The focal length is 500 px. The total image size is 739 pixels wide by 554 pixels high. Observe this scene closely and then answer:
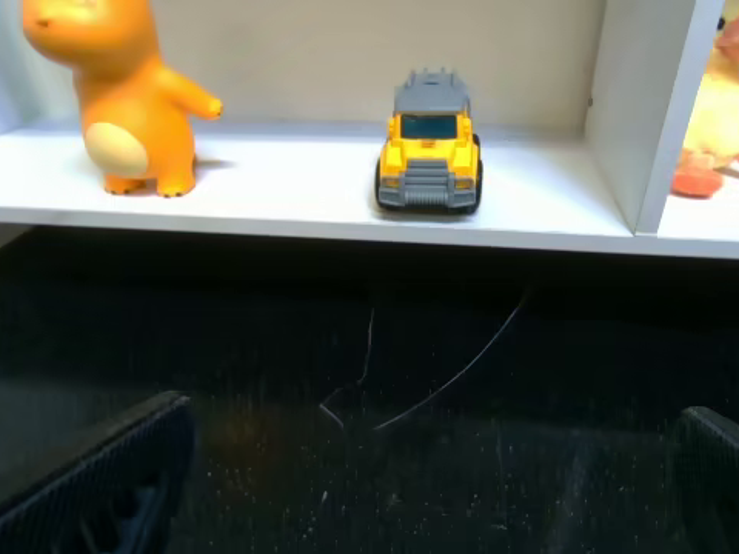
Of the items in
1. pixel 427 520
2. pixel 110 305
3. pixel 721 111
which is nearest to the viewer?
pixel 427 520

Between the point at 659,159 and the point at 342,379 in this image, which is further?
the point at 342,379

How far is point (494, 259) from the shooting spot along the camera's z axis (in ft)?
1.389

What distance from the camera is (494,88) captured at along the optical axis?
418mm

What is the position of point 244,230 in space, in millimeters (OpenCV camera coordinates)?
(-78, -30, 321)

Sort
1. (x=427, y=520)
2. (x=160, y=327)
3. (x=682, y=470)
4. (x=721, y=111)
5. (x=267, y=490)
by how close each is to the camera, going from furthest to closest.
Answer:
(x=160, y=327) → (x=721, y=111) → (x=267, y=490) → (x=427, y=520) → (x=682, y=470)

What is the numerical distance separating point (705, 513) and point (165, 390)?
0.996 feet

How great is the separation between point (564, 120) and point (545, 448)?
0.287 meters

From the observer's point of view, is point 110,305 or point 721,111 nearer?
point 721,111

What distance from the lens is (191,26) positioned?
446 millimetres

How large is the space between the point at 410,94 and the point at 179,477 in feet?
0.812

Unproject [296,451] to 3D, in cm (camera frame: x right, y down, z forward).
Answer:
(-3.9, 9.5, 27.4)

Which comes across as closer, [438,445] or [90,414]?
[438,445]

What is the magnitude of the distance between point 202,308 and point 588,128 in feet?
1.110

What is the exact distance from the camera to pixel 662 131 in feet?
0.790

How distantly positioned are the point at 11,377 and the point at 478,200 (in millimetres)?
321

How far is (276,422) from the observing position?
0.962 ft

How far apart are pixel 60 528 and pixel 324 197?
0.915 ft

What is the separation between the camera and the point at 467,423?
0.924 ft

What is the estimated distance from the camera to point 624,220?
0.286m

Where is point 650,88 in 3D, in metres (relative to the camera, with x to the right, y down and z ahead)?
(0.154, -0.103, 0.260)

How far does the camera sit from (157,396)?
1.041 feet

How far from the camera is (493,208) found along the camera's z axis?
1.008 ft
